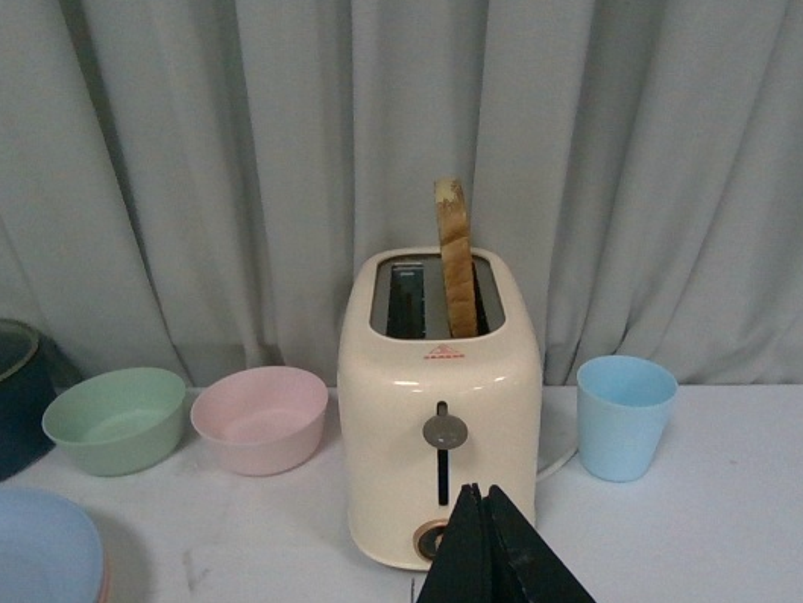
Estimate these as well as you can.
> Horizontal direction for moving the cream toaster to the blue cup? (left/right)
Right.
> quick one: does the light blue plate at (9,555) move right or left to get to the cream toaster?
Right.
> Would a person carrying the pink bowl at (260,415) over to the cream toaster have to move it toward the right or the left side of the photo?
Right.
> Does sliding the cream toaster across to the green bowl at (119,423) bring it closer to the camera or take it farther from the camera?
Farther.
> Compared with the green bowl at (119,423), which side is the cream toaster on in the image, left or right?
Right.
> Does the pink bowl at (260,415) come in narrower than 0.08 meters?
No.
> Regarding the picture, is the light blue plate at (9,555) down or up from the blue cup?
Down.
